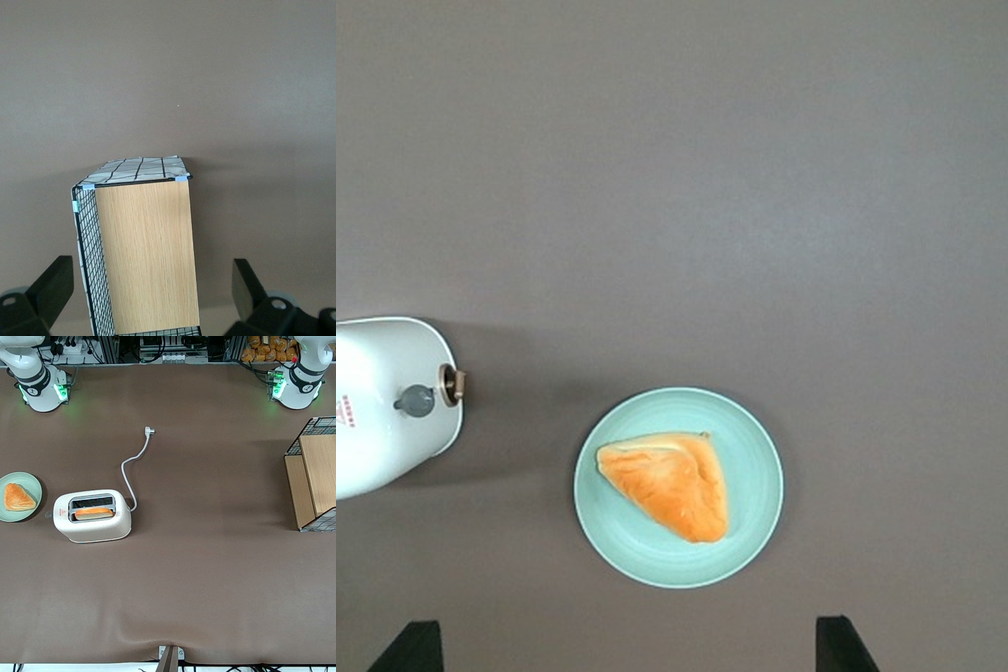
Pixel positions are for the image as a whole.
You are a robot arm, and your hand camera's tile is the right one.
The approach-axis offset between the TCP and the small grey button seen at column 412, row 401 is 31.9 cm.
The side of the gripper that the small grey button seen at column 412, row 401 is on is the left.
